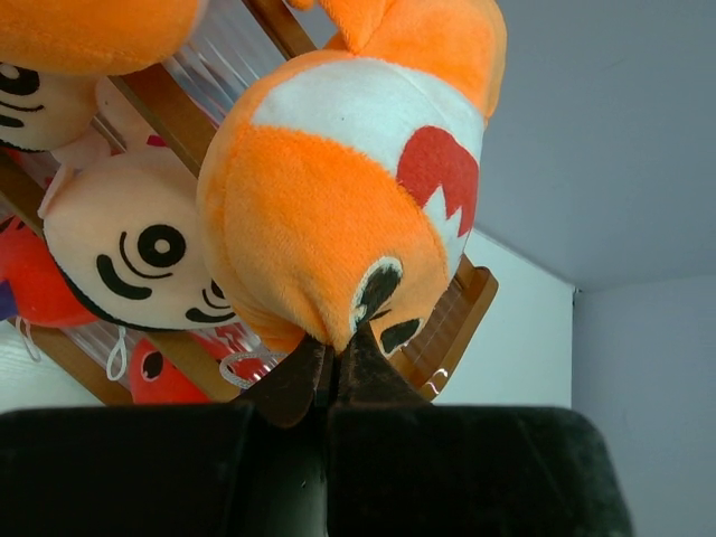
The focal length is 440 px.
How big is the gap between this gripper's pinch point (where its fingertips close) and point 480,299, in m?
0.14

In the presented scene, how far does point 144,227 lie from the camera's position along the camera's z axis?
214 millimetres

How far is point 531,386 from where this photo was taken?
0.78m

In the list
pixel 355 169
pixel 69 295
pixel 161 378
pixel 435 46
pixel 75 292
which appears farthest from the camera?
pixel 161 378

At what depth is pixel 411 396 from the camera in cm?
7.9

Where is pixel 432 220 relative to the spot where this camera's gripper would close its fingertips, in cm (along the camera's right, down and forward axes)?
(2.6, -3.1, -2.8)

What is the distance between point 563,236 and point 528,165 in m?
0.22

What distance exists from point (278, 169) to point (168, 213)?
135mm

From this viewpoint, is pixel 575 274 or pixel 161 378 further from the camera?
pixel 575 274

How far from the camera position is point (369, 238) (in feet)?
0.36

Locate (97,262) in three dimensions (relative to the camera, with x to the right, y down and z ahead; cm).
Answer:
(-12.6, -0.6, 20.8)

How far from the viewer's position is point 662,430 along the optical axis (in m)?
0.75

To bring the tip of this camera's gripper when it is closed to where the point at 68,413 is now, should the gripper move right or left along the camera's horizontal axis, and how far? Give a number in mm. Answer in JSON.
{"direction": "left", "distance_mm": 17}

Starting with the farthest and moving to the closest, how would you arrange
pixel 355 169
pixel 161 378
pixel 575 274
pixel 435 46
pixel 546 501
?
pixel 575 274
pixel 161 378
pixel 435 46
pixel 355 169
pixel 546 501

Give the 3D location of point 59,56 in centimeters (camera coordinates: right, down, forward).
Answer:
(-8.6, -6.2, 12.3)

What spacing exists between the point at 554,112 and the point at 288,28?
0.37 meters

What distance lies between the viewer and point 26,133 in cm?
22.3

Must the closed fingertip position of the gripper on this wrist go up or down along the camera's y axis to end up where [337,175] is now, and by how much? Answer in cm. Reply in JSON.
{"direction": "up", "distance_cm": 4.1}

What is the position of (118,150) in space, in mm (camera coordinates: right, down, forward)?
(-143, -73, 255)

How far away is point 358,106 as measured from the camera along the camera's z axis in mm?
114

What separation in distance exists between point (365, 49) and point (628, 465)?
90.0cm

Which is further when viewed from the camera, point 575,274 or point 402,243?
point 575,274

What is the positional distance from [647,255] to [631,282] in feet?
0.40

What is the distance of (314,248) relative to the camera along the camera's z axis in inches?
4.16

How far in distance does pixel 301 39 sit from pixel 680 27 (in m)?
0.35

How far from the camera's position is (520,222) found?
0.73 metres

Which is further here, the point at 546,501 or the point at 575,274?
the point at 575,274
